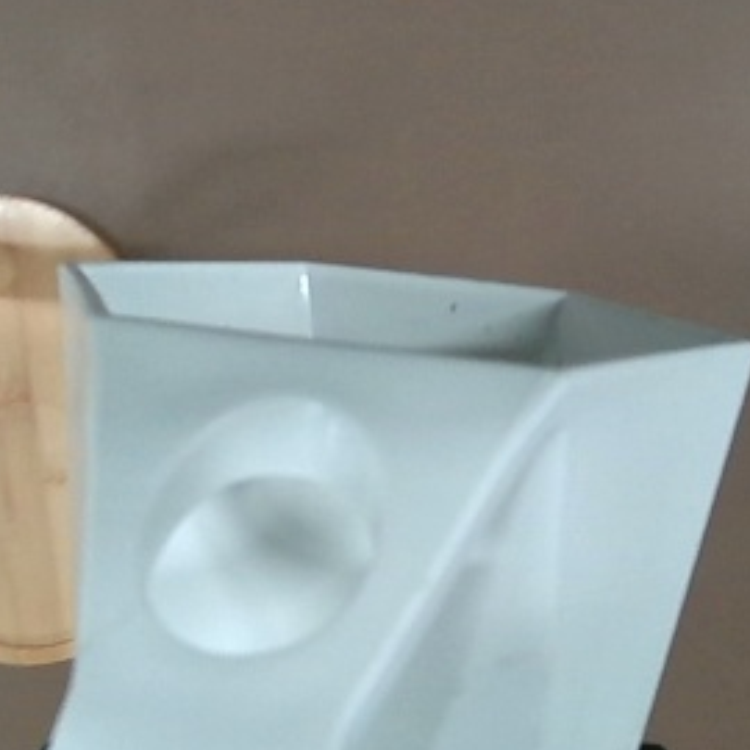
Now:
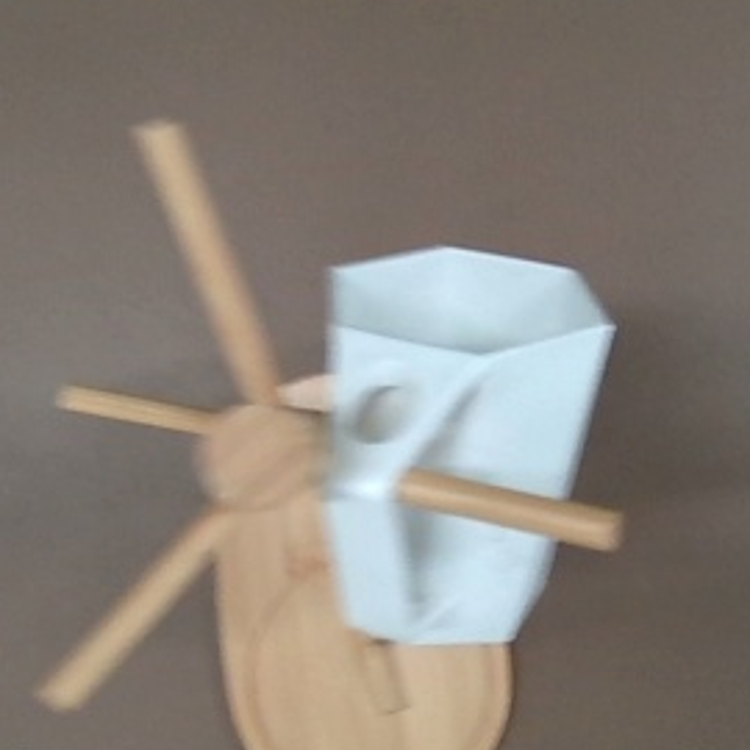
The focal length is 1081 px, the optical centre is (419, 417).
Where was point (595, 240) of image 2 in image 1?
[289, 66]
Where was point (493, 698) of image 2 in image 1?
hidden
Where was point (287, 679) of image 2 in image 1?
out of view
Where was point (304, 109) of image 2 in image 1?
out of view
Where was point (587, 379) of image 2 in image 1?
moved
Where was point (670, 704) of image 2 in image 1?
hidden
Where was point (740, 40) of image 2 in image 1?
out of view
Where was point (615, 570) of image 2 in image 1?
hidden
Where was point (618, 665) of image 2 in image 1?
hidden
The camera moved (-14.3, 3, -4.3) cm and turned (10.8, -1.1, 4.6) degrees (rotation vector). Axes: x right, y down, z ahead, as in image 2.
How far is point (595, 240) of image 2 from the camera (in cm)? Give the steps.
Match in image 1: (289, 66)
Lens distortion: small
Without the rotation = (289, 66) rotated by (-10.8, 1.1, -4.6) degrees = (296, 291)
Shift in x = 296 - 595 = -299 px
Pixels from centre = 296 - 419 = -123 px
Depth = (focal length * move right - pixels from centre * move ahead) / shift = (1081 * (-14.3) - (-123) * (-4.3)) / (-299) = (-15458.3 - 528.9) / (-299) = -15987.2 / (-299) = 53.5 cm
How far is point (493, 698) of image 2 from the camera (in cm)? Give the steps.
Match in image 1: hidden, so can't triangulate
Estimated depth ≈ 52.2 cm
